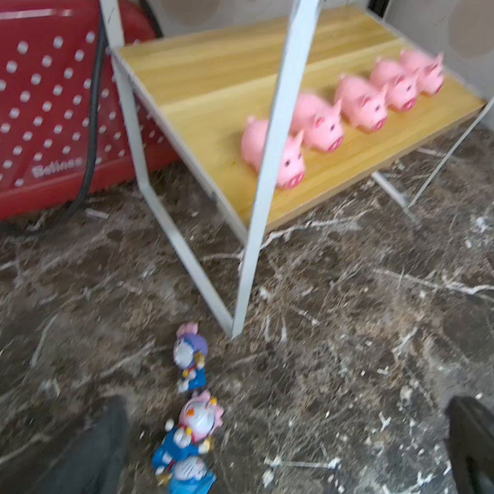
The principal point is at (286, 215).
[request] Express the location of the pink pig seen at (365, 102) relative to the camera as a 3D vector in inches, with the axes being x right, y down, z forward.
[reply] (2.4, -3.3, 10.2)
